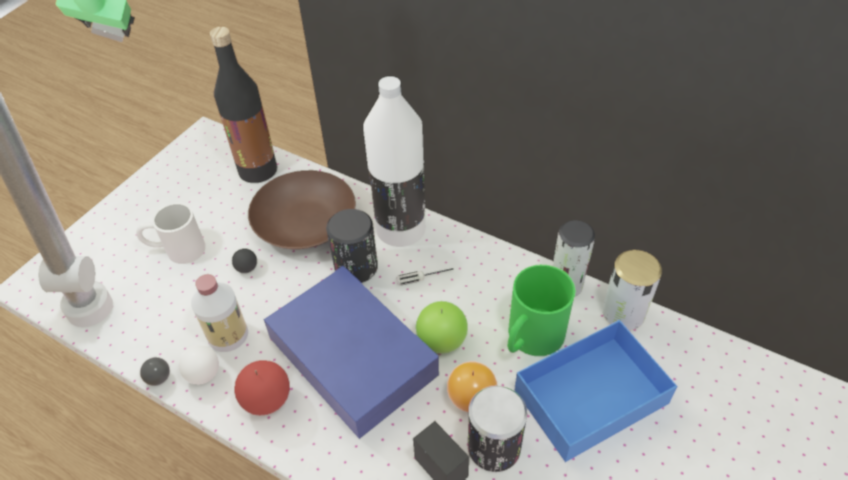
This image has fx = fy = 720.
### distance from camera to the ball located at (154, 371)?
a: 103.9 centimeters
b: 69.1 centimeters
a: 103.9 centimeters

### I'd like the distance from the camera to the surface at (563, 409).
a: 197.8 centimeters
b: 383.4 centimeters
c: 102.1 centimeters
c: 102.1 centimeters

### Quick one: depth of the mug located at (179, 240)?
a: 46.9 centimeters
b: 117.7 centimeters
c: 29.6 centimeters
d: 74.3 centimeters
b: 117.7 centimeters

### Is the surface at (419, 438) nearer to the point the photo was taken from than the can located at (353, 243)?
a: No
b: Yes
b: Yes

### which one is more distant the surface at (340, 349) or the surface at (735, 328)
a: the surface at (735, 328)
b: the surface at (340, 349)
a: the surface at (735, 328)

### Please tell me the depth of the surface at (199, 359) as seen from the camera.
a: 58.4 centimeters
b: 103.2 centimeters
b: 103.2 centimeters

